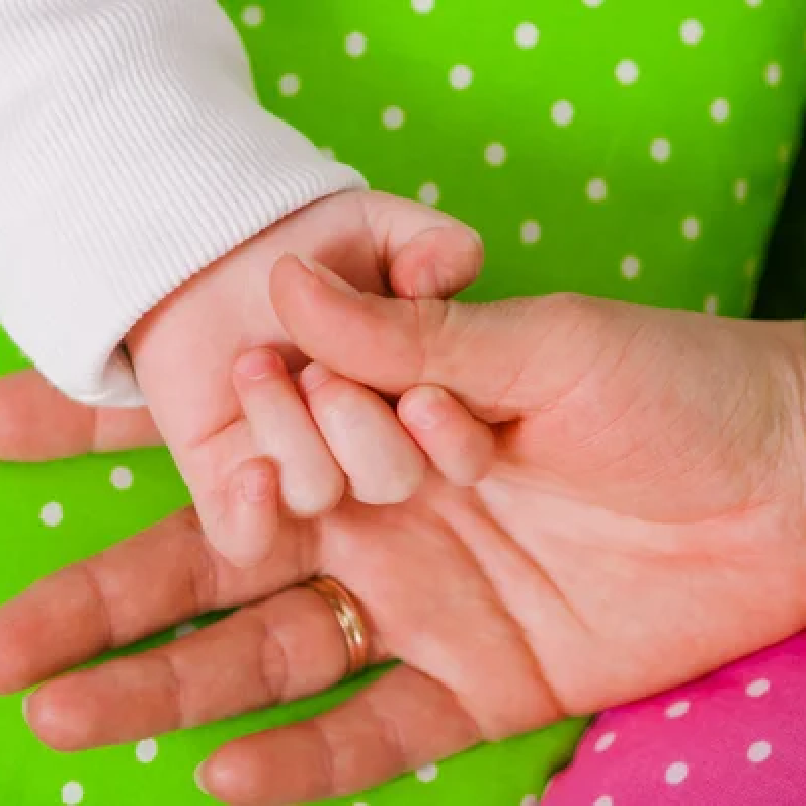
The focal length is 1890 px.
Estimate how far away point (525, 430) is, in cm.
35.9
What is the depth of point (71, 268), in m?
0.36
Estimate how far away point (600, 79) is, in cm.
42.0
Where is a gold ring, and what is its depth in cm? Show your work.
Location: (345, 620)
Endpoints: (327, 578), (365, 667)
Apparent size = √((365 - 327)² + (667 - 578)²) = 97 px
Actual size ≈ 2.0 cm
Depth = focal length · actual size / apparent size = 1890 · 2.0 / 97 = 39.0 cm
